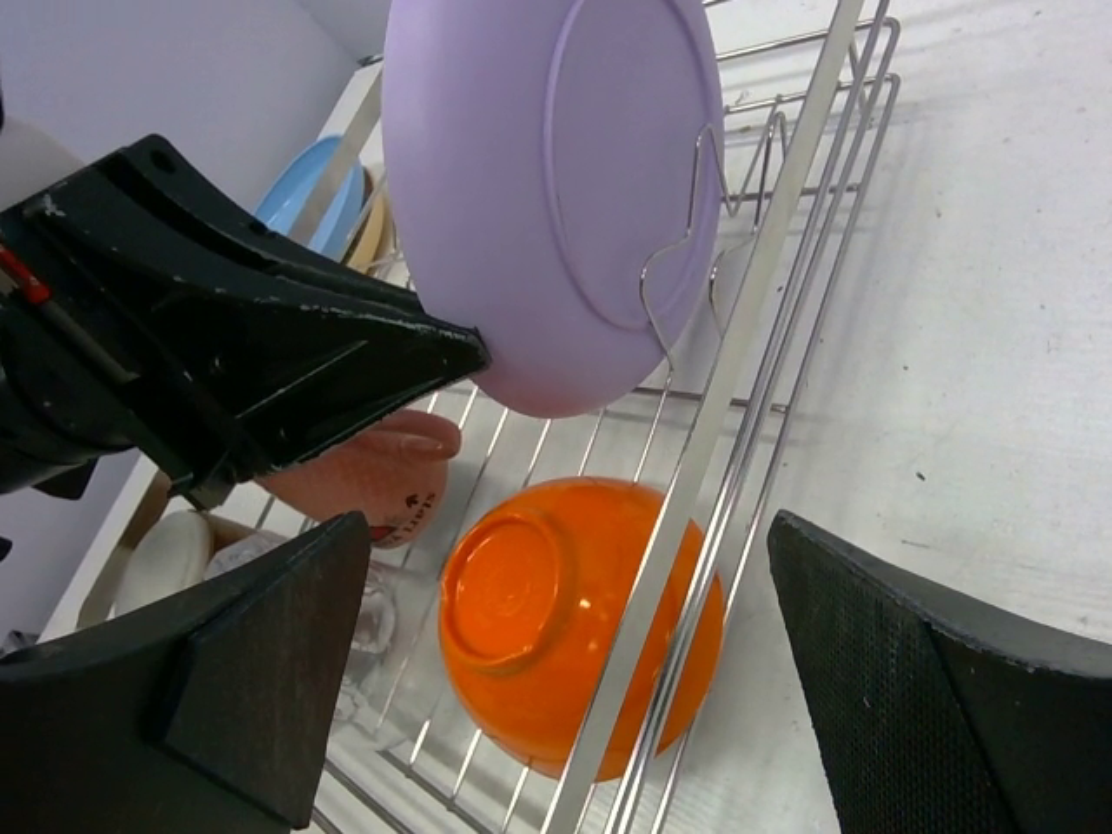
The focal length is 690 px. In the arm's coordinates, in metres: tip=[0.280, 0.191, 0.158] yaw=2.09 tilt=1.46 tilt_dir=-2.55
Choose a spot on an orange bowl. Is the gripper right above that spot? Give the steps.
Orange bowl: at (539, 581)
Where the gripper would land: (652, 564)
Offset right in the picture ≈ -0.054 m
Offset up in the picture ≈ 0.014 m (as if seen from straight overhead; perspective puts the point's pixel below the landing spot)
Picture right, in the arm's axes = (cos(yaw), sin(yaw)) = (cos(2.09), sin(2.09)) = (-0.496, 0.868)
Picture up, in the arm's axes = (-sin(yaw), cos(yaw)) = (-0.868, -0.496)
Move = offset right × picture right + offset up × picture up = -0.054 × (-0.496, 0.868) + 0.014 × (-0.868, -0.496) = (0.015, -0.054) m
Goal = tip + move = (0.280, 0.191) + (0.015, -0.054) = (0.295, 0.137) m
Length of the move = √(0.015² + (-0.054)²) = 0.056 m
Lined up (within 0.02 m)? 0.056 ≥ 0.02, so no
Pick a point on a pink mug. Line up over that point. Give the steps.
Pink mug: at (388, 473)
Where the gripper would land: (652, 564)
Offset right in the picture ≈ -0.156 m
Offset up in the picture ≈ 0.092 m
Picture right, in the arm's axes = (cos(yaw), sin(yaw)) = (cos(2.09), sin(2.09)) = (-0.496, 0.868)
Picture up, in the arm's axes = (-sin(yaw), cos(yaw)) = (-0.868, -0.496)
Move = offset right × picture right + offset up × picture up = -0.156 × (-0.496, 0.868) + 0.092 × (-0.868, -0.496) = (-0.002, -0.181) m
Goal = tip + move = (0.280, 0.191) + (-0.002, -0.181) = (0.278, 0.010) m
Length of the move = √((-0.002)² + (-0.181)²) = 0.181 m
Lined up before moving (within 0.02 m)? 0.181 ≥ 0.02, so no
